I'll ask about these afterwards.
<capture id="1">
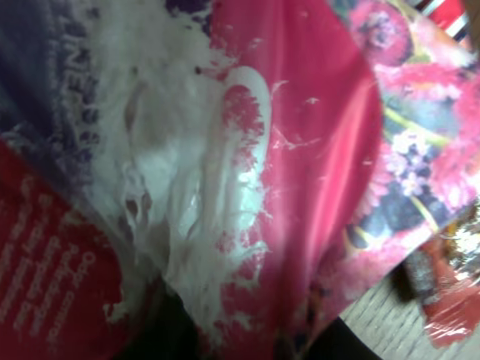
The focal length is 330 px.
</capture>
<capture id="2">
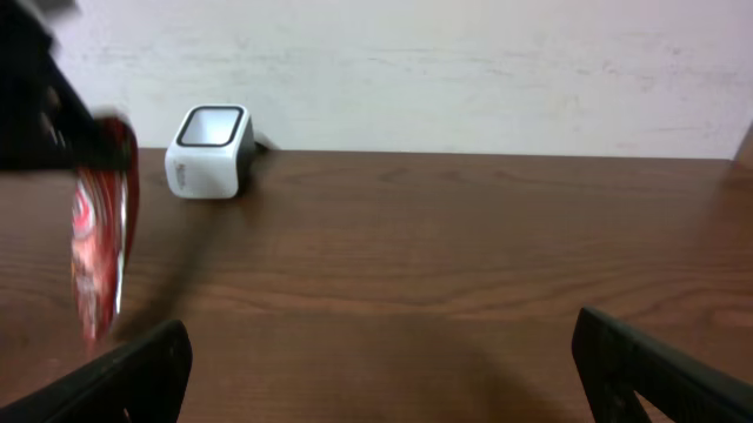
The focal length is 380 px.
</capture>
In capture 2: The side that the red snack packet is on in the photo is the left.
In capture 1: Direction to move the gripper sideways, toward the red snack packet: right.
